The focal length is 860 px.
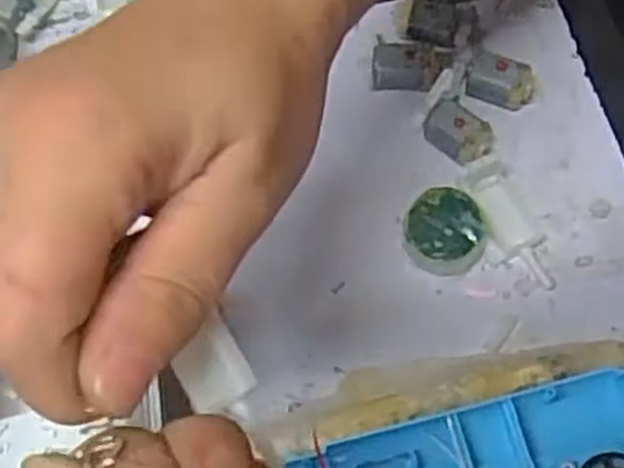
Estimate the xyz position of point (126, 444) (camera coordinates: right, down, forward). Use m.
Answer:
(-0.039, 0.044, 0.181)

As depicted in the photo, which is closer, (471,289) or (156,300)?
(156,300)

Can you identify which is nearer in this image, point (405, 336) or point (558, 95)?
point (405, 336)

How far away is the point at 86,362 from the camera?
17.2 cm

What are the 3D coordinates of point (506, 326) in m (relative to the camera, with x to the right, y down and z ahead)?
(0.079, 0.037, 0.345)

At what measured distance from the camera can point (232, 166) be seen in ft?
0.618

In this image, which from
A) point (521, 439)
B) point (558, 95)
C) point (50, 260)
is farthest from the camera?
point (558, 95)

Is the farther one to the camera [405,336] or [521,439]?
[405,336]

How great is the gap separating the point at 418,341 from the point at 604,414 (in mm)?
81

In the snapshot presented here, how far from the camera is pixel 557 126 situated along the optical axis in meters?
0.379

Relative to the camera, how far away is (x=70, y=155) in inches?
6.68

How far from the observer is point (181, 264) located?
0.596ft

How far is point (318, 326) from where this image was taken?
1.143ft

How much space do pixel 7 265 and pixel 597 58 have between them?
2.457 feet

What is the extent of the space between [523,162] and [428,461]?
0.146 meters

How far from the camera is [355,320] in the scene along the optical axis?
350 mm

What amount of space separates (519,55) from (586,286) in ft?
0.363

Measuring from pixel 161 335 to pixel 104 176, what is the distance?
3.4 centimetres

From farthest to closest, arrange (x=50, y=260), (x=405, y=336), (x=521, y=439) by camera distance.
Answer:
1. (x=405, y=336)
2. (x=521, y=439)
3. (x=50, y=260)

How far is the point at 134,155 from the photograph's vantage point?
6.86 inches

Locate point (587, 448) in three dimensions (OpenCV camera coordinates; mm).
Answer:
(94, 73, 290)

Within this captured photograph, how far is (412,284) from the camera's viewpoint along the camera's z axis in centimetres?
35.5

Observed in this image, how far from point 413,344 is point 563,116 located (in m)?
0.125
